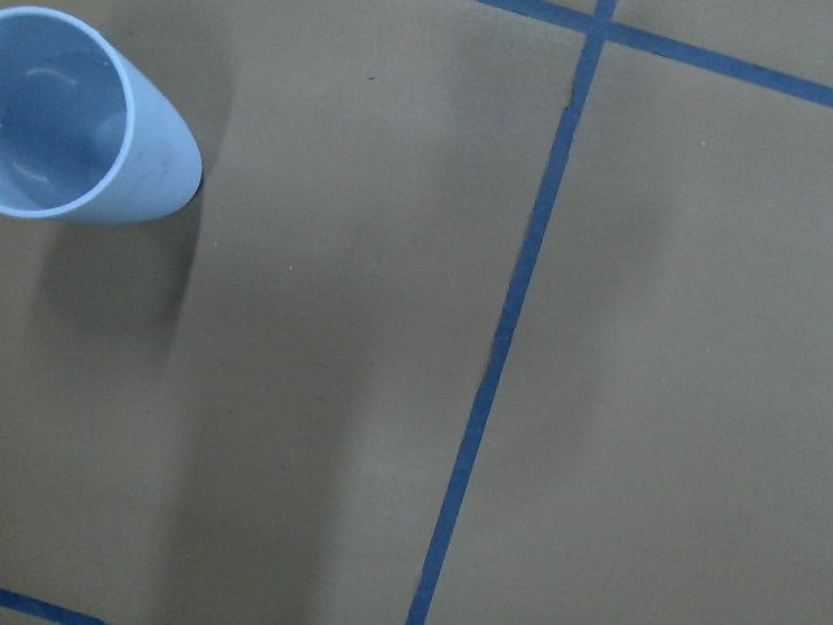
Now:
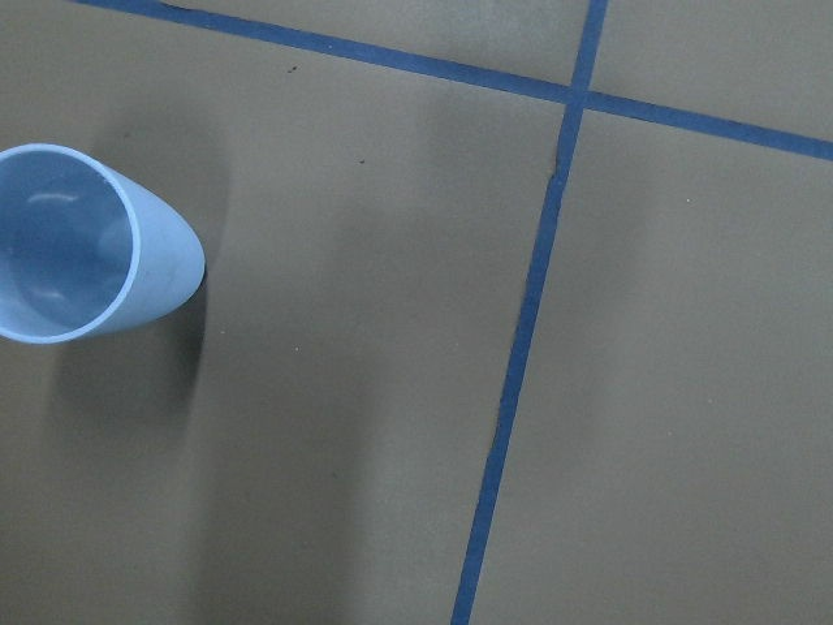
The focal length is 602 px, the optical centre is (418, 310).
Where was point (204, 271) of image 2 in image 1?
[201, 179]
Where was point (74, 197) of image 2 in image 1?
[75, 80]
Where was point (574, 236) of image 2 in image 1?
[584, 172]
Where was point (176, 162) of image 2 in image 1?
[179, 64]
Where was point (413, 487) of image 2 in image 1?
[399, 416]
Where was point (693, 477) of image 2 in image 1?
[683, 427]
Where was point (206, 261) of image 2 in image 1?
[203, 168]
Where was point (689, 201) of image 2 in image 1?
[704, 144]
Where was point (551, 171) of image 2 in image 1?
[565, 102]
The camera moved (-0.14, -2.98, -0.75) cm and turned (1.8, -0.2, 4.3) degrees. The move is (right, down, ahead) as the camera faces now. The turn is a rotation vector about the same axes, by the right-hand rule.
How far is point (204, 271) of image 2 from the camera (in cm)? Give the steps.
Match in image 1: (201, 179)
Lens distortion: small
Without the rotation = (201, 179) rotated by (-1.8, 0.2, -4.3) degrees = (196, 215)
Shift in y = 215 − 271 = -56 px
Pixels from centre = 215 − 310 = -95 px
Depth = (focal length × move down − pixels from centre × move ahead) ÷ shift = (602 × (-2.98) − (-95) × (-0.75)) ÷ (-56) = (-1793.96 − 71.25) ÷ (-56) = -1865.21 ÷ (-56) = 33.3 cm
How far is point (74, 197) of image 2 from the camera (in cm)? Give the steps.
Match in image 1: (75, 80)
Lens distortion: small
Without the rotation = (75, 80) rotated by (-1.8, 0.2, -4.3) degrees = (66, 128)
Shift in y = 128 − 197 = -69 px
Pixels from centre = 128 − 310 = -182 px
Depth = (focal length × move down − pixels from centre × move ahead) ÷ shift = (602 × (-2.98) − (-182) × (-0.75)) ÷ (-69) = (-1793.96 − 136.5) ÷ (-69) = -1930.46 ÷ (-69) = 28.0 cm
